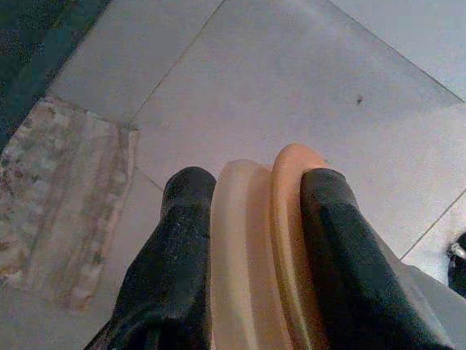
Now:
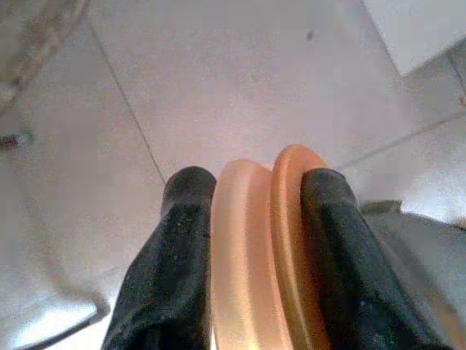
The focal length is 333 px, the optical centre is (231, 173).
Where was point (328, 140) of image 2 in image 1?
[405, 162]
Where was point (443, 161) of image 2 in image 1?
out of view
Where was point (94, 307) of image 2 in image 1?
out of view
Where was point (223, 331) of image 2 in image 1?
moved
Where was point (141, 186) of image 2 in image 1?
hidden
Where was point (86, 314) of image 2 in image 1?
out of view
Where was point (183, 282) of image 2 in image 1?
on the gripper
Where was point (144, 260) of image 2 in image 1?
on the gripper
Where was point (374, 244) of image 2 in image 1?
on the gripper
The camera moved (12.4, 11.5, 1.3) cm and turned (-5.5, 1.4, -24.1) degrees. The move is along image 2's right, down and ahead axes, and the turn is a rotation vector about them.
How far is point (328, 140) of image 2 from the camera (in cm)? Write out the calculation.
In image 1: (405, 162)
Lens distortion: small
Corrected for the turn = (405, 162) rotated by (5.5, -1.4, 24.1) degrees = (391, 201)
Parallax in x = 391 − 328 = 63 px
Pixels from centre = 391 − 231 = 160 px
Depth = (focal length × move right − pixels from centre × move ahead) ÷ parallax = (333 × 12.4 − 160 × 1.3) ÷ 63 = (4129.2 − 208) ÷ 63 = 3921.2 ÷ 63 = 62.2 cm
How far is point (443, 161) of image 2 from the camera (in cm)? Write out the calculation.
In image 1: out of view, so can't triangulate
Estimated depth ≈ 60.0 cm
